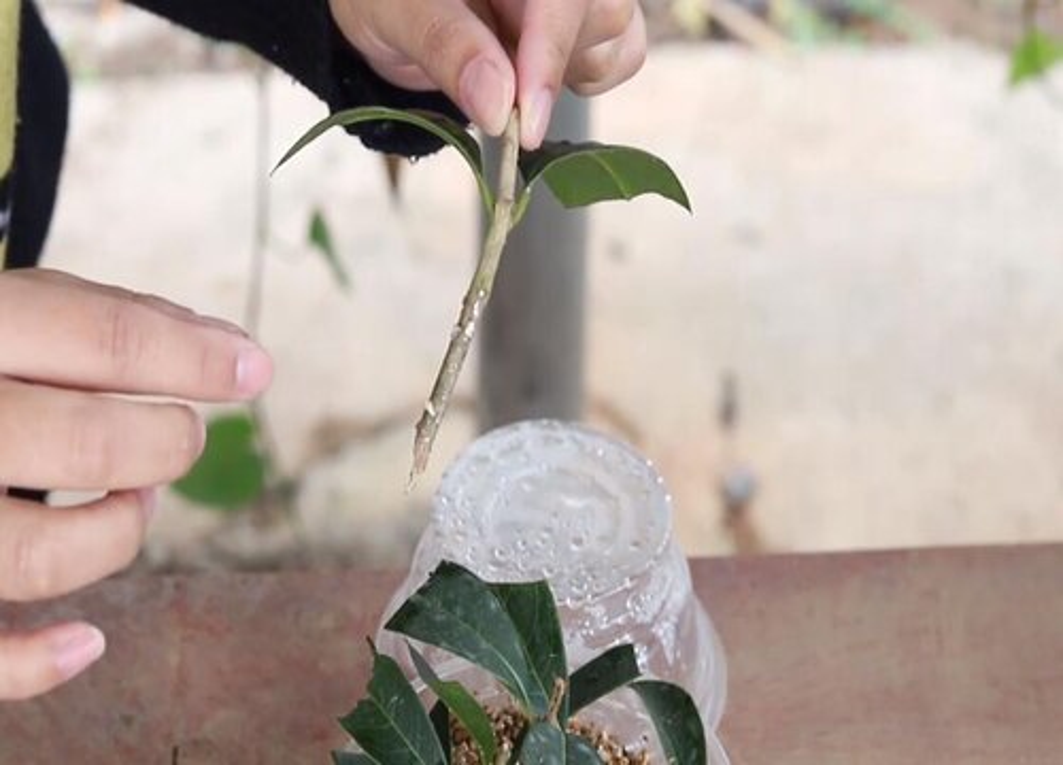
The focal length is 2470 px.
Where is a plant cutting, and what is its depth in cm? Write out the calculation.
Location: (507, 209)
Opposite edges: (413, 477), (566, 145)
Apparent size = √((566 - 413)² + (477 - 145)²) = 366 px
Real size ≈ 9.1 cm
Depth = focal length · real size / apparent size = 2470 · 9.1 / 366 = 61.4 cm
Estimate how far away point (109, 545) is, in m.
0.63
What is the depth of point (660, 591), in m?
0.69
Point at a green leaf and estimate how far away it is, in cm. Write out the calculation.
Location: (409, 120)
Opposite edges: (313, 126), (479, 149)
Apparent size = √((479 - 313)² + (149 - 126)²) = 168 px
Real size ≈ 4.2 cm
Depth = focal length · real size / apparent size = 2470 · 4.2 / 168 = 61.8 cm
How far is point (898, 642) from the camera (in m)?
0.75
